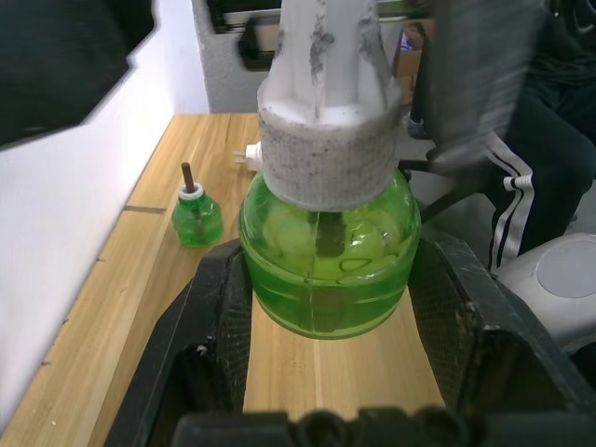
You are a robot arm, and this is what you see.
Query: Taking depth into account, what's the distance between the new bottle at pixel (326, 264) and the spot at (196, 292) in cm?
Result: 2.6 centimetres.
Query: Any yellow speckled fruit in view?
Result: Nope.
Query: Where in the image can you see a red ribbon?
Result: No red ribbon in view, so I can't say.
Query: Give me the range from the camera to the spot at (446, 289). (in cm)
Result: 7.2 centimetres.
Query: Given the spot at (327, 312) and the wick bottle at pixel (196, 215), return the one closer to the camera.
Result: The spot at (327, 312).
